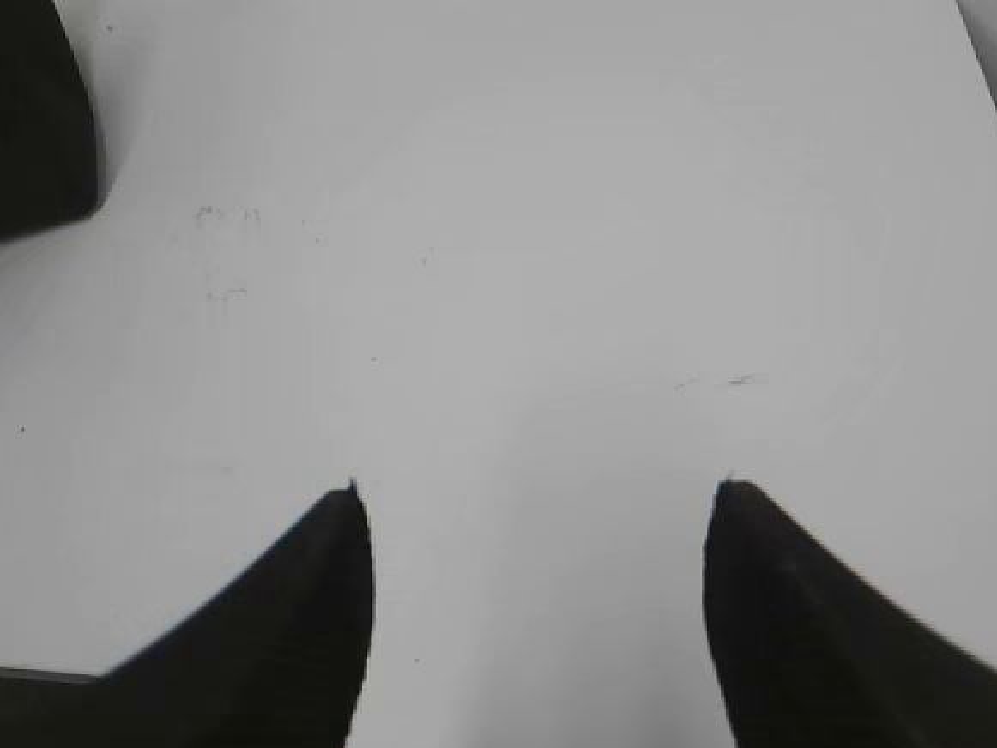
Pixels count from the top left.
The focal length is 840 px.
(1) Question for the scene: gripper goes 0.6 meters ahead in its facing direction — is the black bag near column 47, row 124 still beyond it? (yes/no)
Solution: no
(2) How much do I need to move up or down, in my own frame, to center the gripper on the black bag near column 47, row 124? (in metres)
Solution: 0.018 meters up
